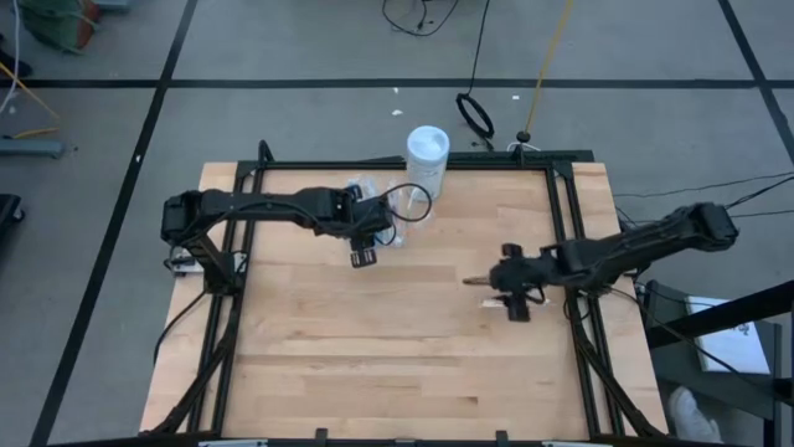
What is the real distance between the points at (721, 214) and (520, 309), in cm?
40.6
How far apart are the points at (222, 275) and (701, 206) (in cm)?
98.5
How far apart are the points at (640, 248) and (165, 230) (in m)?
0.841
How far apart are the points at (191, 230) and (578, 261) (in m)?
0.699
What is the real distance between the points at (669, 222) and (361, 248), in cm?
58.9
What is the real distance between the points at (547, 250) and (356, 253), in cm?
39.7
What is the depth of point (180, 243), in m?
0.691
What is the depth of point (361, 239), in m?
0.883
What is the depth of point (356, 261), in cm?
86.6
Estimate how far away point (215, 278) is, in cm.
89.6
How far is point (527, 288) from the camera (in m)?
0.852
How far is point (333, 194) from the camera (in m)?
0.729
